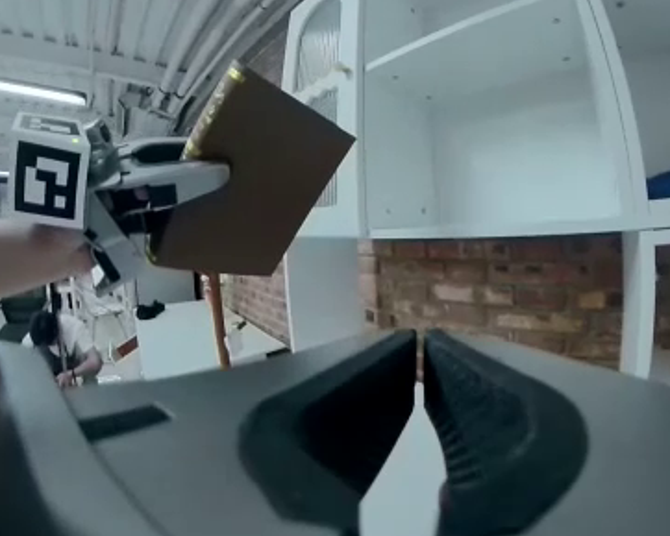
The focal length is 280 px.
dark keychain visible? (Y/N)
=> N
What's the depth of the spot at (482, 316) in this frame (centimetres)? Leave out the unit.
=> 65.7
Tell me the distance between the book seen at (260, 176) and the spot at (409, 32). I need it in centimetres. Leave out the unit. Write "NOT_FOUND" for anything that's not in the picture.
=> 58.7
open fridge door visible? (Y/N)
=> N
